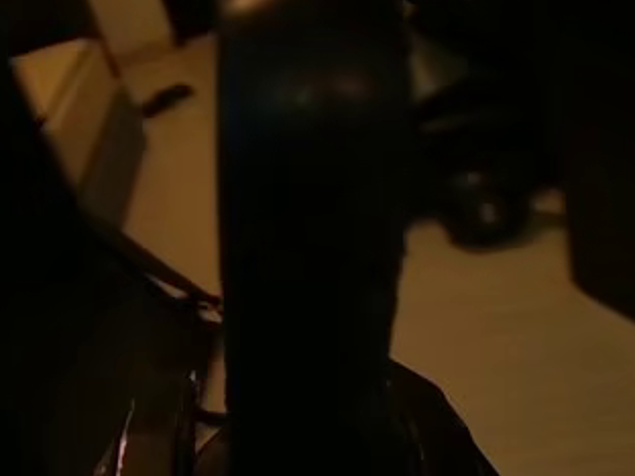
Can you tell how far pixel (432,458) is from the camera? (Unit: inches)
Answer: about 3.1 inches
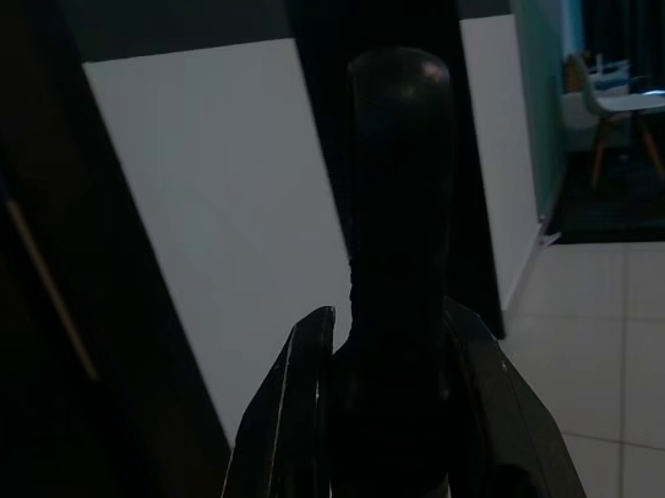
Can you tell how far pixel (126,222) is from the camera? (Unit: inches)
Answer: about 17.5 inches
